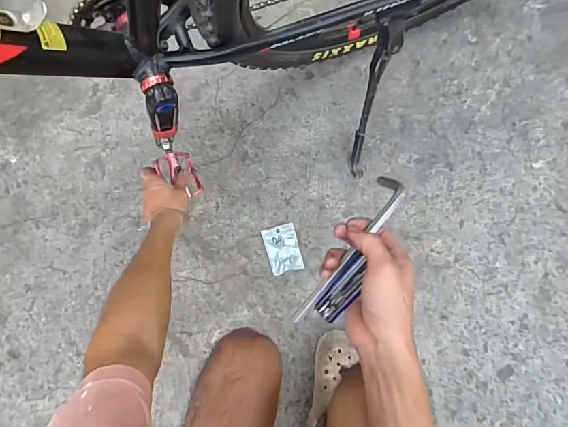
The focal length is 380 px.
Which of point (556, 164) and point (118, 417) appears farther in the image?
point (556, 164)

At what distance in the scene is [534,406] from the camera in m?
0.80

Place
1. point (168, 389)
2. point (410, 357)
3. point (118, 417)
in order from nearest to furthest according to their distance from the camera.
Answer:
point (118, 417) → point (410, 357) → point (168, 389)

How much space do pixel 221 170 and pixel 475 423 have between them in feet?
2.40

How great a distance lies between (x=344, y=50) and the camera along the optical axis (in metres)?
0.78

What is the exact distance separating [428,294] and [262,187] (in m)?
0.41

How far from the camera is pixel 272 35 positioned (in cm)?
48.7

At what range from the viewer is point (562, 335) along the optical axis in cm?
81.4

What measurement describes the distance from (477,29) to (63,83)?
0.91 meters

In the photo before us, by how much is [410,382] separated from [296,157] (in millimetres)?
559

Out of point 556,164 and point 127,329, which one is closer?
point 127,329

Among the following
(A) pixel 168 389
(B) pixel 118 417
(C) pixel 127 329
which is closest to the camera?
(B) pixel 118 417

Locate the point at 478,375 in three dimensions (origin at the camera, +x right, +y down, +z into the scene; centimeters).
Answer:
(39.5, 32.8, 80.6)

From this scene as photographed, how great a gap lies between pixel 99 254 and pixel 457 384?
0.78 metres

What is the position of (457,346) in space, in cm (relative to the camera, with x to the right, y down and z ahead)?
(35.5, 27.2, 81.1)

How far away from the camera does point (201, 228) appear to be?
80.3 centimetres

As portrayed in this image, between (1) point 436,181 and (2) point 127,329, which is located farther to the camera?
(1) point 436,181

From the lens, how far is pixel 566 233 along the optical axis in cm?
82.8

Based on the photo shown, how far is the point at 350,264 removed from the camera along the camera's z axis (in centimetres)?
39.6

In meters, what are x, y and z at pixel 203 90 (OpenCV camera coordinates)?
(-0.176, -0.269, 0.820)

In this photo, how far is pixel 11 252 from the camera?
79.0 cm

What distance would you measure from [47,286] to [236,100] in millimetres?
554

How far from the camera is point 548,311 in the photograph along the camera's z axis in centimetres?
81.6
